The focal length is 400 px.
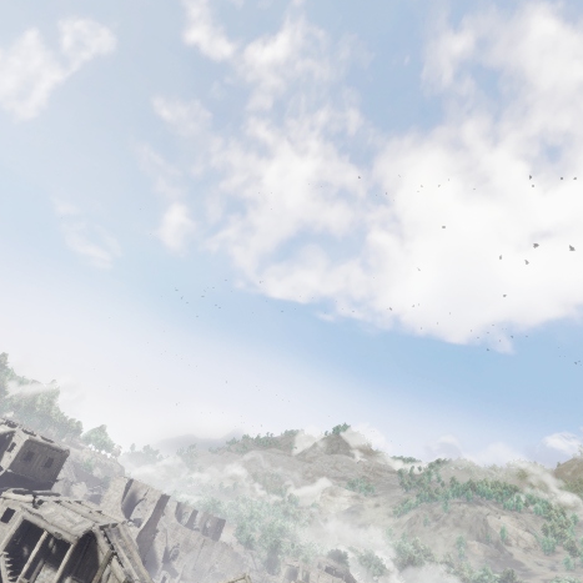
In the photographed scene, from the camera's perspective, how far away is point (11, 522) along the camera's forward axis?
29774 mm

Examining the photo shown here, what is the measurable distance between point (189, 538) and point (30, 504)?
61374mm

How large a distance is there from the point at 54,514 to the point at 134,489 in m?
27.1

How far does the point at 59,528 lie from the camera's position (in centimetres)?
2979

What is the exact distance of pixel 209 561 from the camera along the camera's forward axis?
8075 cm

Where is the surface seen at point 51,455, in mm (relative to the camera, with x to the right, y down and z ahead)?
(-24026, 16071, 40360)

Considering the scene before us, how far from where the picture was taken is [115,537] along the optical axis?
111ft

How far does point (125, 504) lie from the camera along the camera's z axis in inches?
2148

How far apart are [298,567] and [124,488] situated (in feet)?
104

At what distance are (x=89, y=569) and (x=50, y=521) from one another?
473cm

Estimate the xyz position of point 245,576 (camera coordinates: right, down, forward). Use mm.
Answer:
(-3850, 22654, 33890)

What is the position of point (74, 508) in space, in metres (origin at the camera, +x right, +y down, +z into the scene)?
(-18.32, 17.99, 34.35)

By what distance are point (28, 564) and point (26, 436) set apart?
13214 millimetres

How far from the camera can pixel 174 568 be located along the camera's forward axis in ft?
252

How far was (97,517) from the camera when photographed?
34317mm

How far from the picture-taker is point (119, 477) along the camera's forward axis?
5096 centimetres

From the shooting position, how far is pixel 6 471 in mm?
36717
